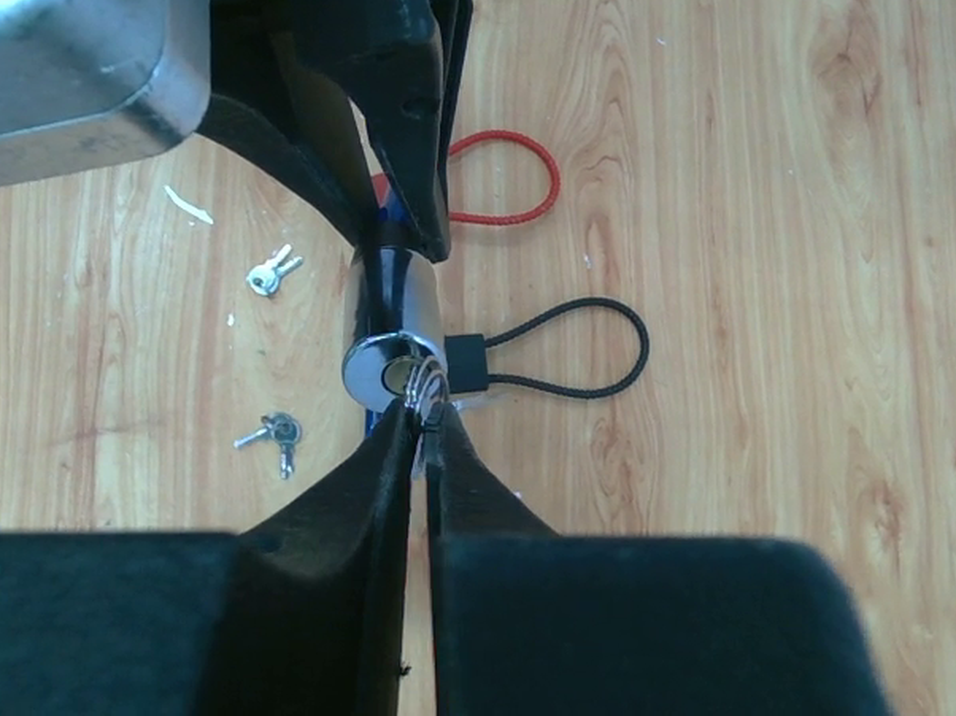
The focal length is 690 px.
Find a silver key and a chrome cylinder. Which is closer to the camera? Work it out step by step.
Silver key: at (264, 275), depth: about 39.5 cm
Chrome cylinder: at (396, 335), depth: about 15.3 cm
Compare the depths: 15.3 < 39.5
Closer to the camera: chrome cylinder
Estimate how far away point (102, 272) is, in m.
0.383
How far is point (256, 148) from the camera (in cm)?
15.9
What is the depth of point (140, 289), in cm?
38.5
